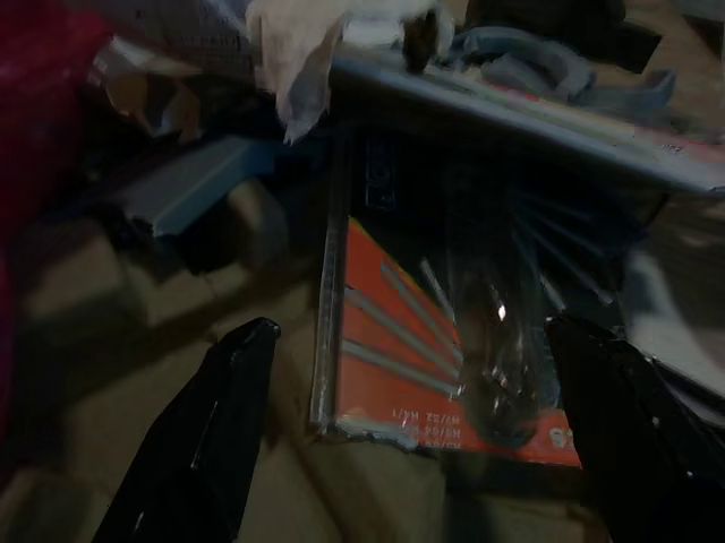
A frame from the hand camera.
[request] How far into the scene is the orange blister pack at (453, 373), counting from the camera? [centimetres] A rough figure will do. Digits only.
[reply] 13
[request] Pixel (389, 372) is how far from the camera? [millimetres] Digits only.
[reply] 126
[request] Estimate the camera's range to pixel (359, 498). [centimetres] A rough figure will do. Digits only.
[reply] 12
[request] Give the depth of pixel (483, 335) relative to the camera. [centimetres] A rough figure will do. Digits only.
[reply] 14
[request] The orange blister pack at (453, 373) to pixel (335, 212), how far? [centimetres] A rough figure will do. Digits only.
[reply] 6
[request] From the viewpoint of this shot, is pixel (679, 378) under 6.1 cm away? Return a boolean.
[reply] false
